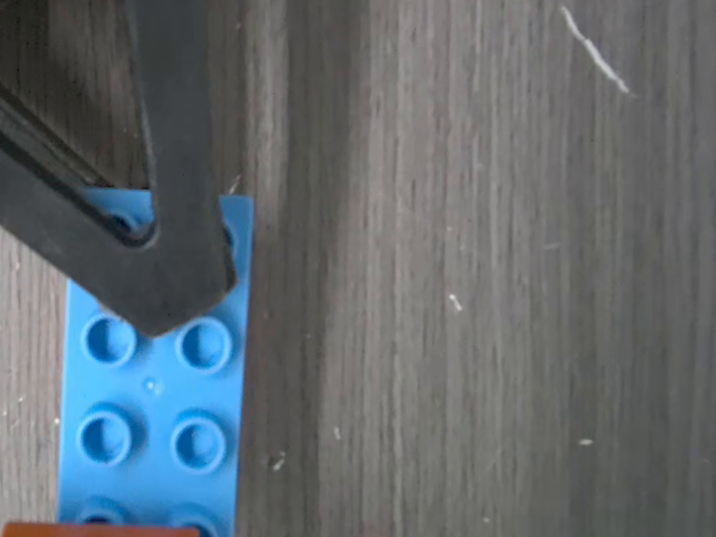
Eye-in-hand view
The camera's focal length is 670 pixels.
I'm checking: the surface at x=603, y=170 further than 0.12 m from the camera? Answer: yep
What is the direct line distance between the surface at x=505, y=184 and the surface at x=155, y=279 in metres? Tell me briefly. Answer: My estimate is 0.098 m.
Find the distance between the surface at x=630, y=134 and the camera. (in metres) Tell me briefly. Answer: Maybe 0.182 m.
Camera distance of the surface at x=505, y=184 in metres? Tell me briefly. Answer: That's 0.173 m.
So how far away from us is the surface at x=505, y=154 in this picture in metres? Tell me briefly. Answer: The depth is 0.173 m.
